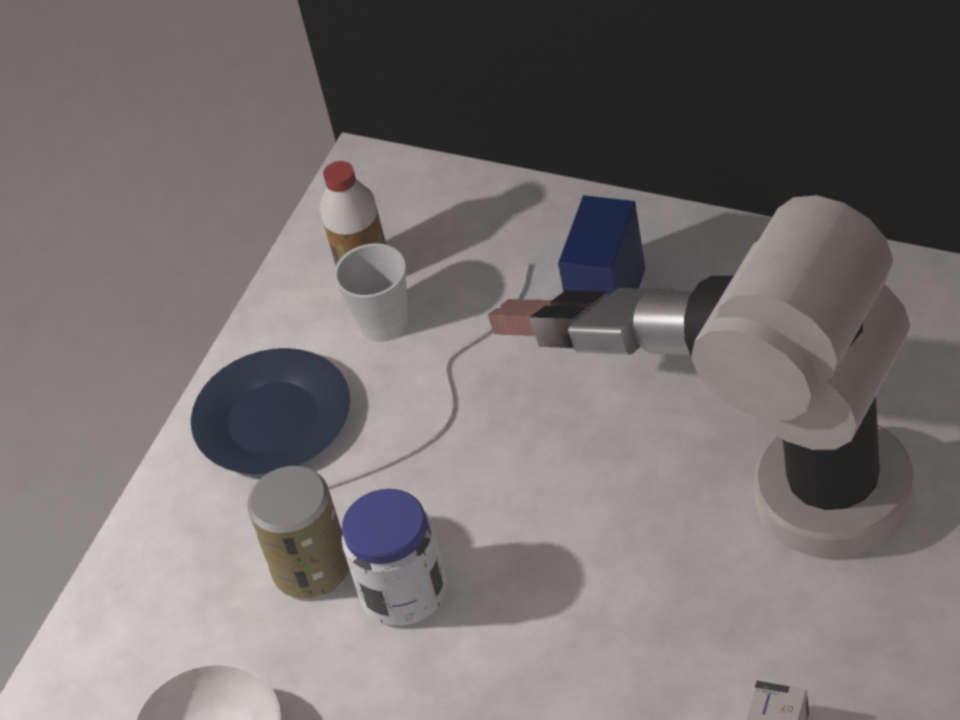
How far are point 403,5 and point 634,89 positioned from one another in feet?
0.807

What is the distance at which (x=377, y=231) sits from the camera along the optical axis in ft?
8.308

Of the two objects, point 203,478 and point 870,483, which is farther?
point 203,478

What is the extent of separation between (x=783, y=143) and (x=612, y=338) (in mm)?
357

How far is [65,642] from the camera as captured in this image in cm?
234.9

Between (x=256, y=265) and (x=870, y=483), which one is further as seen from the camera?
(x=256, y=265)

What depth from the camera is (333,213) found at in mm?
2500

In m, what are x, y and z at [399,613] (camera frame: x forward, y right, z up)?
(2.284, -0.072, -0.225)

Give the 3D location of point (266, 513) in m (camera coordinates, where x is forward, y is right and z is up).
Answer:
(2.270, -0.189, -0.136)

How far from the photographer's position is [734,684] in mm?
2212

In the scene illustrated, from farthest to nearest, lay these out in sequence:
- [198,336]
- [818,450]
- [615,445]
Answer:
[198,336] > [615,445] > [818,450]

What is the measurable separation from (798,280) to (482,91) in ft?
2.041

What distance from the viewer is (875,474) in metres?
2.268

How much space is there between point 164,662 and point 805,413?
625 mm

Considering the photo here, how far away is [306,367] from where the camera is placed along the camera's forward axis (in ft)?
8.229

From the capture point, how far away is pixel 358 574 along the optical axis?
2.257 meters

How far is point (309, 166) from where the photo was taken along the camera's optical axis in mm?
3733

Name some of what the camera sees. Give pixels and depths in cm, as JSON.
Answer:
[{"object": "bottle", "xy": [348, 211], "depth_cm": 249.6}]
